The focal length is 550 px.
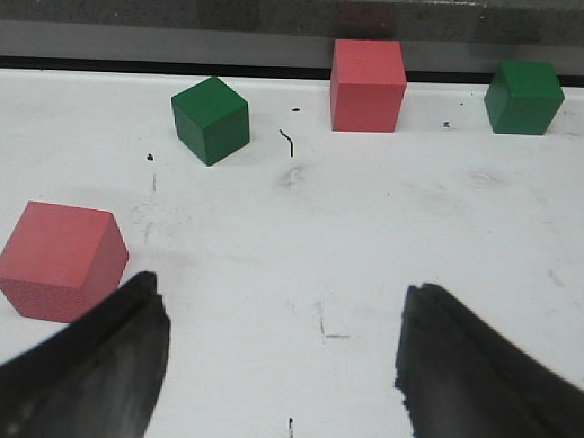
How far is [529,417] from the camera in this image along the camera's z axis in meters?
0.072

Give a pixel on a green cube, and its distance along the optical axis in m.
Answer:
[210, 118], 0.448 m

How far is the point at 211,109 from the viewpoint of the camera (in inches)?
17.87

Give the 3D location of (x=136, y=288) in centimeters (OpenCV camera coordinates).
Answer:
(-2.9, 1.3, 10.6)

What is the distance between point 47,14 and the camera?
19.47 inches

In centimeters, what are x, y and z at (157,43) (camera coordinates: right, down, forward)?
(-13.0, -17.0, 52.8)

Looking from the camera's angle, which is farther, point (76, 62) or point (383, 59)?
point (76, 62)

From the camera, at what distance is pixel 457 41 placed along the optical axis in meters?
0.515

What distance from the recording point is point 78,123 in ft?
1.656

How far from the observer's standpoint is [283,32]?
508mm

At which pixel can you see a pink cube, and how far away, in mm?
(56,259), 357 mm

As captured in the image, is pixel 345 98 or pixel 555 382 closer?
pixel 555 382

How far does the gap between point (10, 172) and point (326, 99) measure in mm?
289

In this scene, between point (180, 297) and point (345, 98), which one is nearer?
point (180, 297)

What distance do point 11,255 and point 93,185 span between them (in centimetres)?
12.0

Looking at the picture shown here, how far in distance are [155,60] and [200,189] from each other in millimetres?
167

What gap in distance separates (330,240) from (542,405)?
1.218ft

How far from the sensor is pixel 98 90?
531mm

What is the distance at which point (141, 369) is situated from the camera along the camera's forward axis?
0.338 feet
